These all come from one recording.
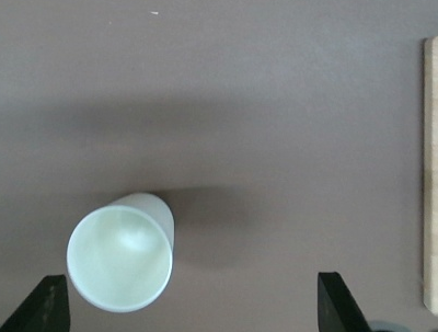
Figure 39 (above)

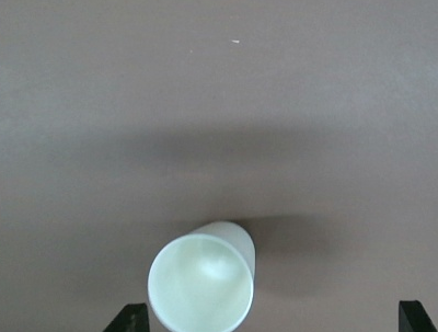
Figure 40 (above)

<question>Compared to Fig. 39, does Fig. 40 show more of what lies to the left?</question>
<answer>yes</answer>
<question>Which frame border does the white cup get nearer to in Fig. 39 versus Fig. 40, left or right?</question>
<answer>left</answer>
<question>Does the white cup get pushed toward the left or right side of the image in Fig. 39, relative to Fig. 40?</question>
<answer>left</answer>
